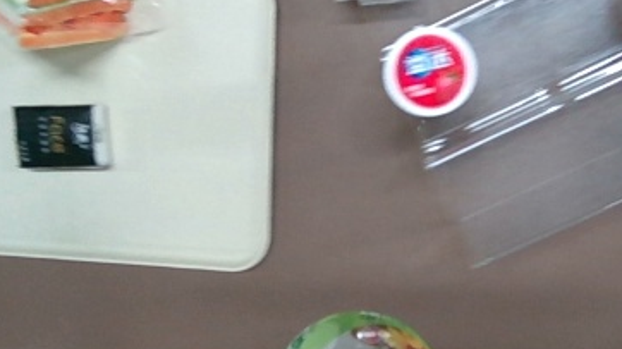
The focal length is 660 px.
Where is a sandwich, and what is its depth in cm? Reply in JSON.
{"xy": [57, 4], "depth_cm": 50.1}
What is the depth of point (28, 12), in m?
0.48
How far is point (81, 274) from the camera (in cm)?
61.7
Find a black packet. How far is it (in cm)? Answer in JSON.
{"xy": [59, 136], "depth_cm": 56.9}
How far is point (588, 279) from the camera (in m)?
0.60
